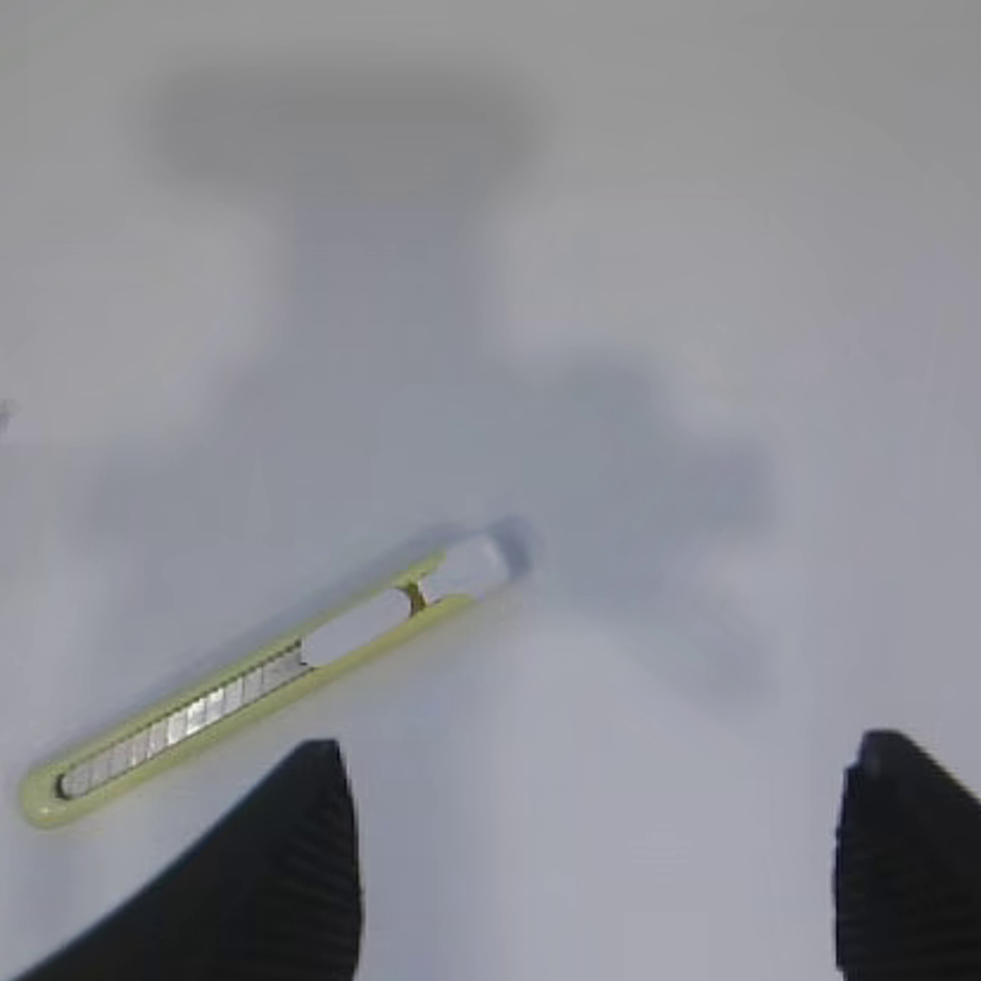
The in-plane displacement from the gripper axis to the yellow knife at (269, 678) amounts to 7.4 centimeters left and 7.5 centimeters down.
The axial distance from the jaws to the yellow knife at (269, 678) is 14.0 centimeters.
